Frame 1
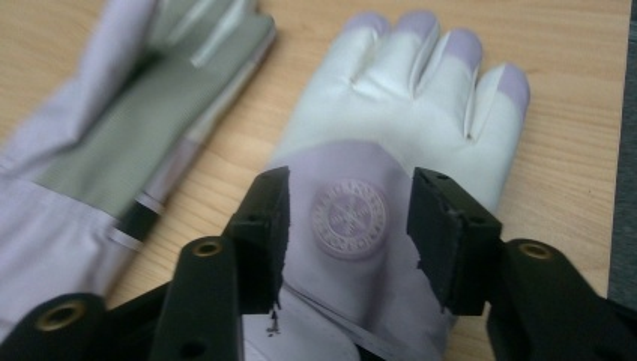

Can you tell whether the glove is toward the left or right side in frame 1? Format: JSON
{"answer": "left"}

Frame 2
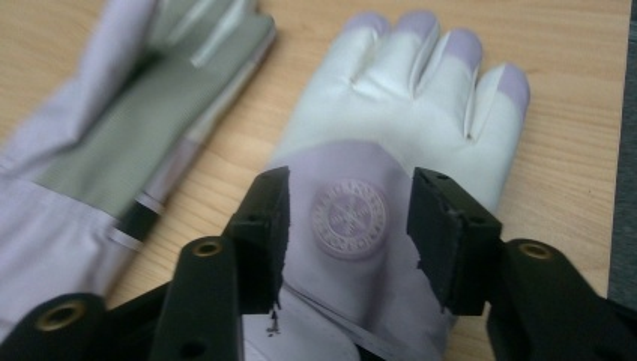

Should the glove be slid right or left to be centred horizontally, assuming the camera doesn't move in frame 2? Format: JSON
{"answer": "right"}

